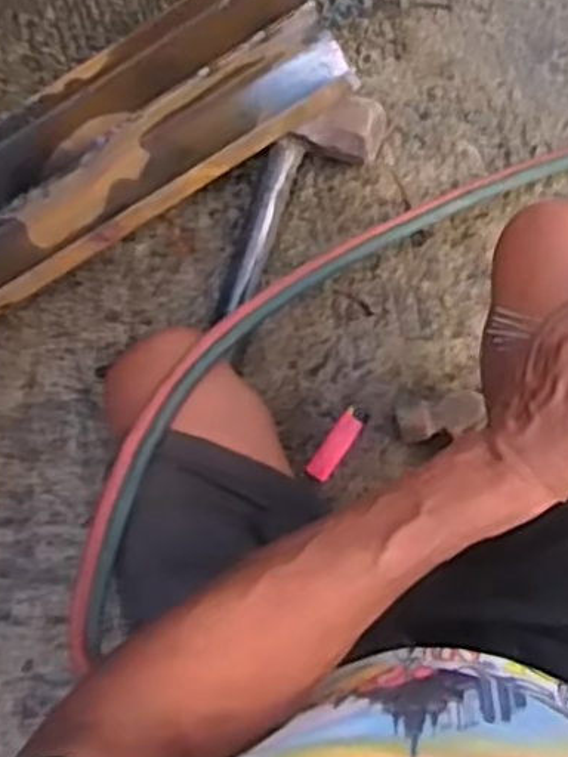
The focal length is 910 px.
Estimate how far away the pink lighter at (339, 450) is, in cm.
86.6
